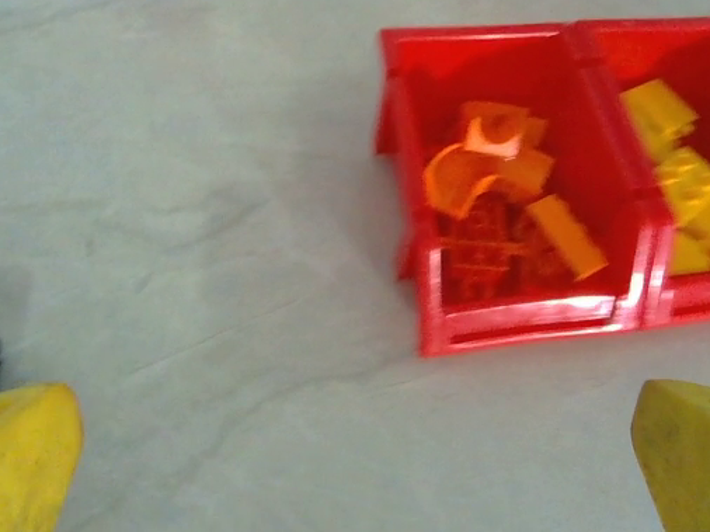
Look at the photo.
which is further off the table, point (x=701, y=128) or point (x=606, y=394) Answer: point (x=701, y=128)
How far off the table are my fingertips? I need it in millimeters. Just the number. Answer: 211
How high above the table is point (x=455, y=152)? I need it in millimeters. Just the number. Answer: 42
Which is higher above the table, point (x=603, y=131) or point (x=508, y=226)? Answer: point (x=603, y=131)
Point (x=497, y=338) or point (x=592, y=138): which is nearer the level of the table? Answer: point (x=497, y=338)
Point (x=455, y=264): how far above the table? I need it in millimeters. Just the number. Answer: 25
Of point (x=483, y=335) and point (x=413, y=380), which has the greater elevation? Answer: point (x=483, y=335)
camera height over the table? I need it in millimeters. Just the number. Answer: 308
